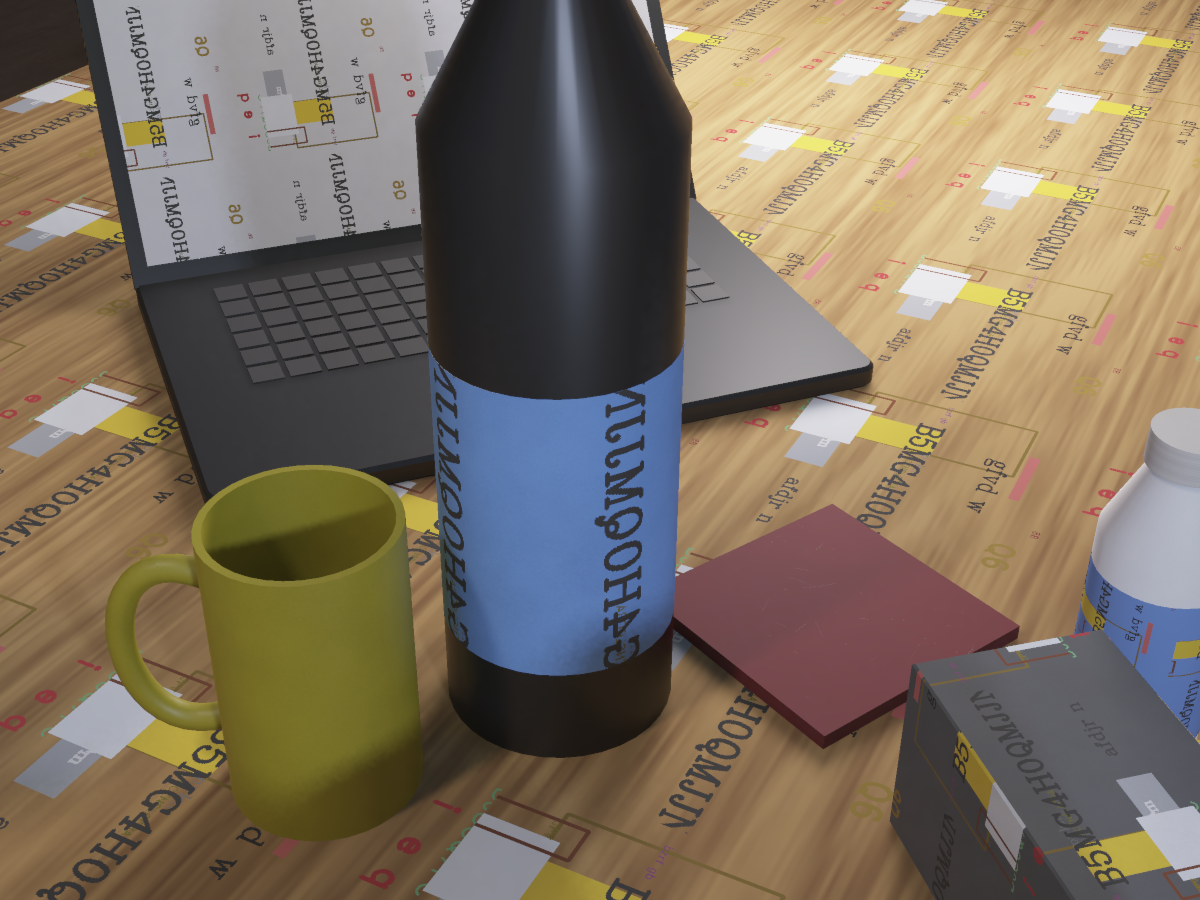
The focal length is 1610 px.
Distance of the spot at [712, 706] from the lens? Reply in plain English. About 62.4cm.
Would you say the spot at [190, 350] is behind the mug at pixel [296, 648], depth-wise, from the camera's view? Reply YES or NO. YES
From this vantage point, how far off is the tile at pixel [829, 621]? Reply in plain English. The depth is 65.8cm.
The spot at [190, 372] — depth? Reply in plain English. 81.5cm.
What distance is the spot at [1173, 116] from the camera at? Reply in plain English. I'd estimate 115.8cm.
